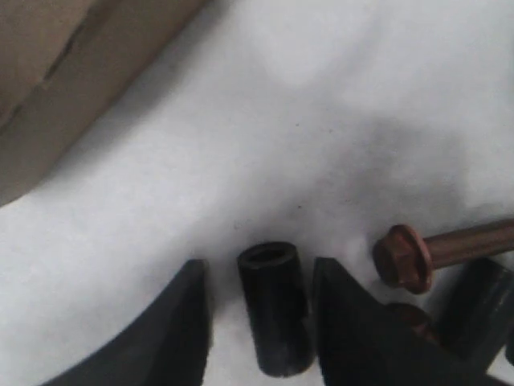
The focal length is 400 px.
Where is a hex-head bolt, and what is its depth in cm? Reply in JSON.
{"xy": [450, 245], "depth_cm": 12.0}
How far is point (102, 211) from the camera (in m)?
0.115
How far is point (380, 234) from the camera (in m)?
0.128
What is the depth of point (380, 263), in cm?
12.4
